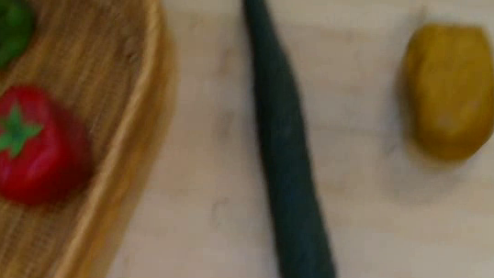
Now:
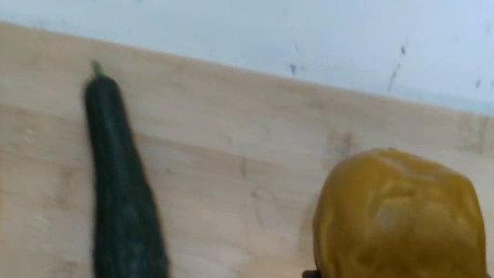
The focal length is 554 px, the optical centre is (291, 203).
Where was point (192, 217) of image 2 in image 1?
[313, 74]
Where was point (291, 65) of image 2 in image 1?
out of view
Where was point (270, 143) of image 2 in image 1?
[367, 19]
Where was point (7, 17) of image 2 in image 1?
out of view
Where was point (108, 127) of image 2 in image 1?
[257, 11]
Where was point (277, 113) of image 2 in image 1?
out of view
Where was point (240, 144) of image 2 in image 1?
[345, 21]
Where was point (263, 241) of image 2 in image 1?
[365, 85]
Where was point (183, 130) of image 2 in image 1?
[304, 16]
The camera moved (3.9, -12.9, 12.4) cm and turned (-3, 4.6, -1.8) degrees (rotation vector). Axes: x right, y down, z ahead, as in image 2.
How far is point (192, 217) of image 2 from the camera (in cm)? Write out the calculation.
Match in image 1: (313, 74)
Lens distortion: small
Without the rotation = (313, 74) rotated by (3, -4.6, 1.8) degrees = (273, 43)
Parallax in y = 43 − 217 = -174 px
Pixels from centre = 43 − 203 = -160 px
Depth = (focal length × move down − pixels from centre × move ahead) ÷ parallax = (554 × (-12.9) − (-160) × 12.4) ÷ (-174) = (-7146.6 − (-1984)) ÷ (-174) = -5162.6 ÷ (-174) = 29.7 cm
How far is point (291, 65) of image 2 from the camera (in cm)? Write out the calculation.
Match in image 1: out of view, so can't triangulate
Depth ≈ 33.6 cm
